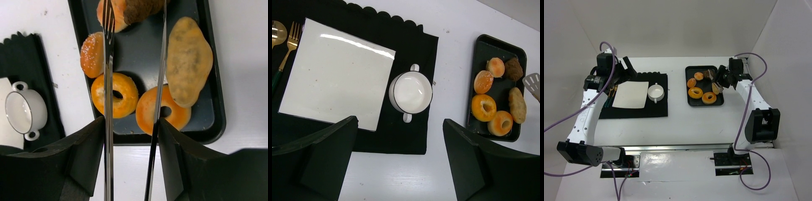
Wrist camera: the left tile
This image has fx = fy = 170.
Q: What's the distance between the gripper's fingertips and the sesame bun near <92, 54>? In centimetres, please. Answer in JSON.
A: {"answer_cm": 17.8}
Q: Would a 7 cm advance of the TCP along its approach vector fall short of the dark brown bun near <140, 8>? Answer in JSON.
A: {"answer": true}
Q: what's the forward distance to the oblong loaf near <188, 58> from the fingertips along the gripper's pointing direction
In centimetres, please. Answer in JSON.
A: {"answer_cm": 10.3}
Q: In which direction and by how much should the end effector translate sideways to align with the oblong loaf near <188, 58>? In centimetres, please. Answer in JSON. Count right as positive.
A: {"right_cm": 7.4}
